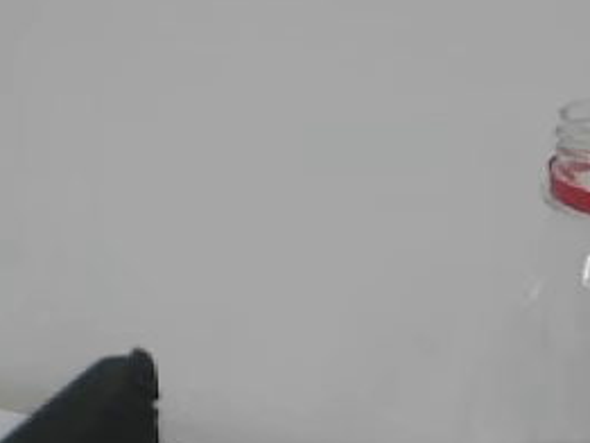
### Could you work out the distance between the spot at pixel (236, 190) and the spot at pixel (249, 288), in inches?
1.7 inches

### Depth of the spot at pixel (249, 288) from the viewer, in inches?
19.1 inches

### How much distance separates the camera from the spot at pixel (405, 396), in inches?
18.6 inches

